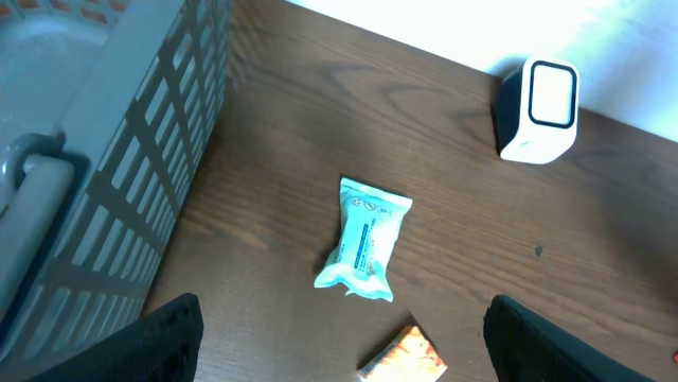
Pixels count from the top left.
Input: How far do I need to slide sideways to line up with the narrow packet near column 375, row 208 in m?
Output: right: 0.038
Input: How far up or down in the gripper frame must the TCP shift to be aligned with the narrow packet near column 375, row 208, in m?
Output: down: 0.115
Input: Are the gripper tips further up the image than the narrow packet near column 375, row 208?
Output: no
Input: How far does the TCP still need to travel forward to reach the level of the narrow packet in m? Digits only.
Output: 0.269
